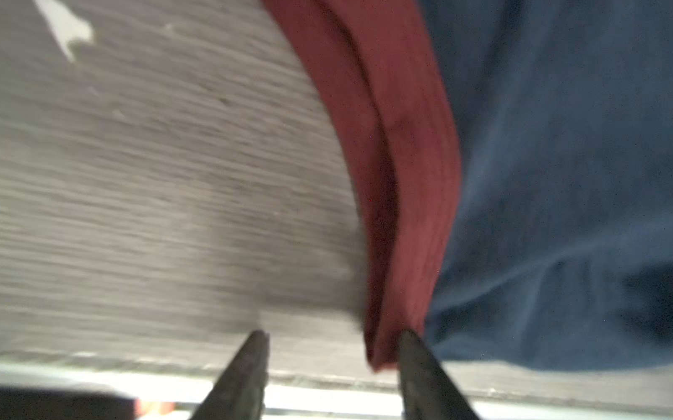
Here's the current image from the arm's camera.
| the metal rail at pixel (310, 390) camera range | 12 centimeters. |
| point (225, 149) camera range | 8 centimeters. |
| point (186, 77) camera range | 7 centimeters. |
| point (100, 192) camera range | 7 centimeters. |
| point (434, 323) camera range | 11 centimeters. |
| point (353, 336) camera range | 12 centimeters. |
